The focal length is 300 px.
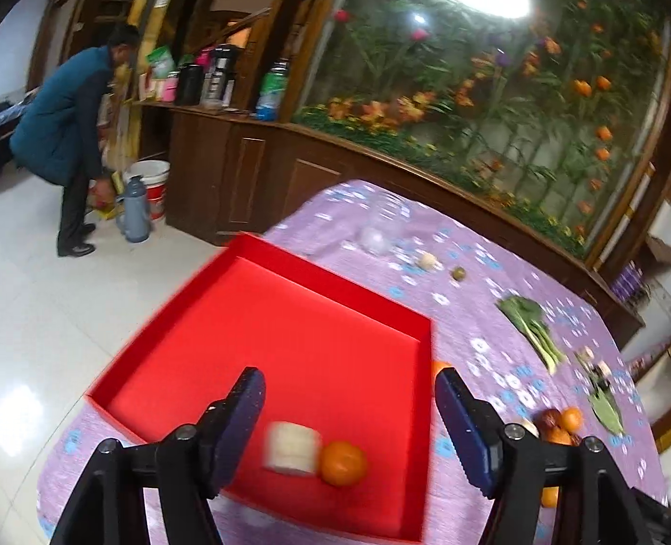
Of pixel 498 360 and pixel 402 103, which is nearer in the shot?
pixel 498 360

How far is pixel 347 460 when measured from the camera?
16.4cm

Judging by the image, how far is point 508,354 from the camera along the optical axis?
1.176ft

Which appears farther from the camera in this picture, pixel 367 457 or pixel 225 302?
pixel 225 302

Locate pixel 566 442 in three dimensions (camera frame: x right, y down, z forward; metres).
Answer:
(0.263, 0.190, 0.216)

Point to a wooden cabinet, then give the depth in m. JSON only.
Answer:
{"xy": [265, 167], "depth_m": 1.450}

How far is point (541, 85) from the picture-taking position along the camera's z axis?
3.031 feet

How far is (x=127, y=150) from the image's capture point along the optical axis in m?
1.485

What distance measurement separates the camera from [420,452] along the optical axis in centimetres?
19.0

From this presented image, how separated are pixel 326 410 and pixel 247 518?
10.9cm

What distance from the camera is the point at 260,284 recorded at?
12.03 inches

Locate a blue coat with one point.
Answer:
[73,128]

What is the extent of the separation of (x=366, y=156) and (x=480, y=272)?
93.1 centimetres

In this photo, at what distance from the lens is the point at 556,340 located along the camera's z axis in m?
0.437

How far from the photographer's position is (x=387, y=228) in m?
0.555

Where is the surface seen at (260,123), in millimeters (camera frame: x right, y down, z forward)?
(-368, -722, 1267)

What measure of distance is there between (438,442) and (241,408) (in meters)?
0.216

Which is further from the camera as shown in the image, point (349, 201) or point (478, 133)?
point (478, 133)

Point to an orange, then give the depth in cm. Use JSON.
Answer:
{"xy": [343, 462], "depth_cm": 16.2}

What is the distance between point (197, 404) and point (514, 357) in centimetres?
39.9

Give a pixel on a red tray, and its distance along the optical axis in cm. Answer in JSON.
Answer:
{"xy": [275, 325], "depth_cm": 27.1}

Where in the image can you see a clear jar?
(376, 239)
